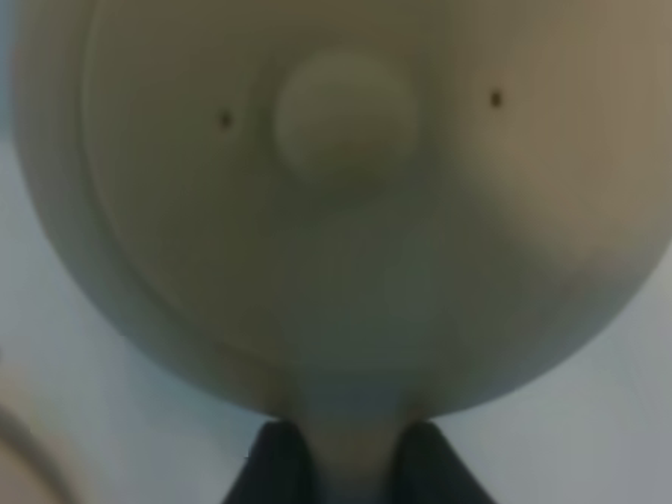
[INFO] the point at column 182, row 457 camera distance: 26.2 cm.
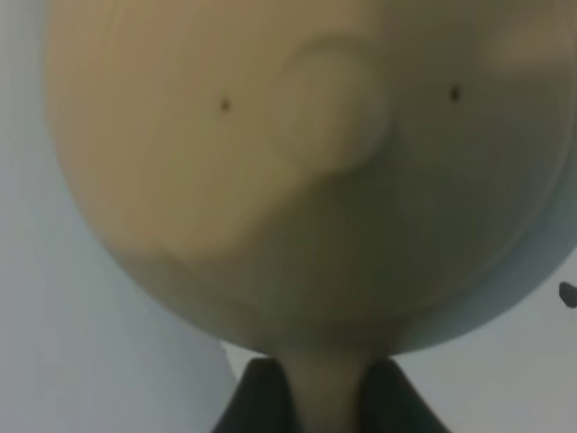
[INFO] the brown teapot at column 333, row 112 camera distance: 9.0 cm.
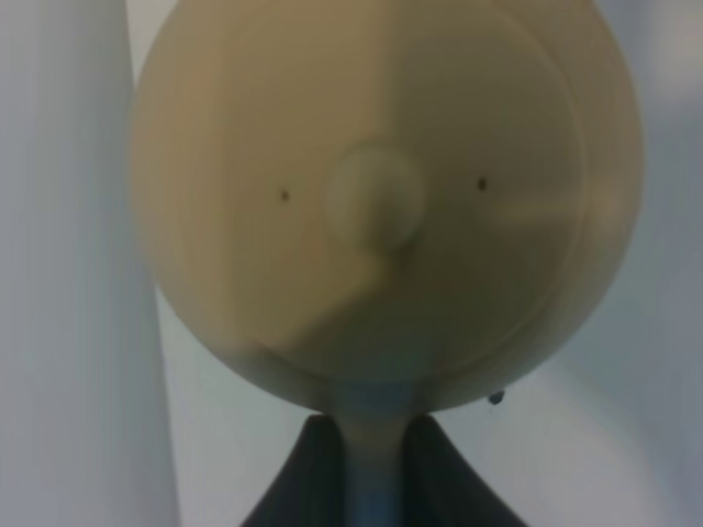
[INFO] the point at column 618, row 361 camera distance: 19.8 cm.
